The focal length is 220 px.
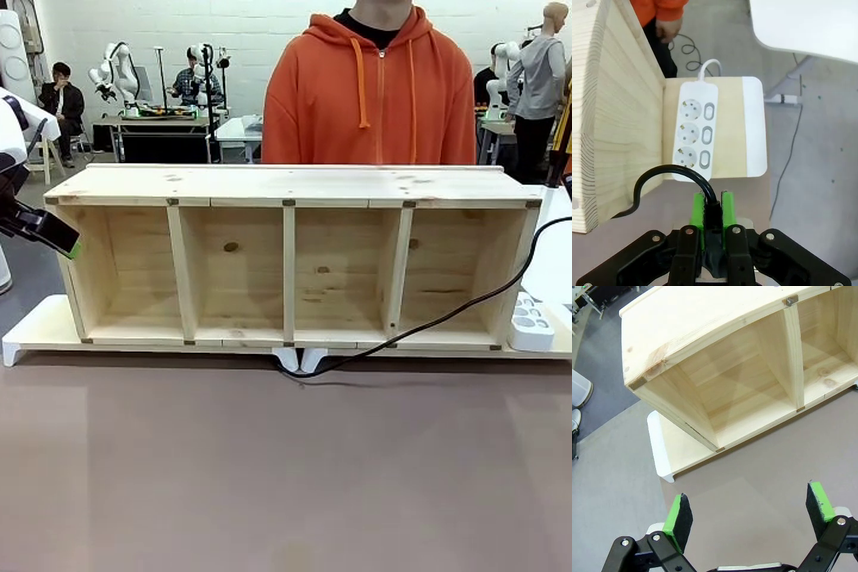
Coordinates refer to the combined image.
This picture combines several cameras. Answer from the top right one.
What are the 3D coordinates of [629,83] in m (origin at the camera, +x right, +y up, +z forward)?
(-0.087, 0.062, 0.207)

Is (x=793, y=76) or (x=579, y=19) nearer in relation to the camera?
(x=579, y=19)

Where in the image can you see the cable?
(655,172)

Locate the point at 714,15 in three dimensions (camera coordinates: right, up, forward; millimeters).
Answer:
(4, 985, 1478)

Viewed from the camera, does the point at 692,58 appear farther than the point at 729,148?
Yes

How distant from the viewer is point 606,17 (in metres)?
0.13

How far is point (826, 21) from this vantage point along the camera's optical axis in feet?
1.72

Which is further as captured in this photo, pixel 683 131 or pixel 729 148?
pixel 729 148

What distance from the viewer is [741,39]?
146.7 centimetres

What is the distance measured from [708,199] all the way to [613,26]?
0.16 m

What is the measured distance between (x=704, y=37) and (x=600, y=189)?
5.073 ft

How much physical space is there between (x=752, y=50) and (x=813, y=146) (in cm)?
81.4

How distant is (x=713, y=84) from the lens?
1.383ft

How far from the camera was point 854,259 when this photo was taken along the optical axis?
4.530 ft

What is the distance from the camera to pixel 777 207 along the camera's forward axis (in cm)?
139.0

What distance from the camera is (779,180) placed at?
1.41 m

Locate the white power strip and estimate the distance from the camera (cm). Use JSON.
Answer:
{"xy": [693, 134], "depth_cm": 37.1}

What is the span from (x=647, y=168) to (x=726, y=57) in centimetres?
133.0

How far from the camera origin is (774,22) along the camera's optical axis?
50.9 cm
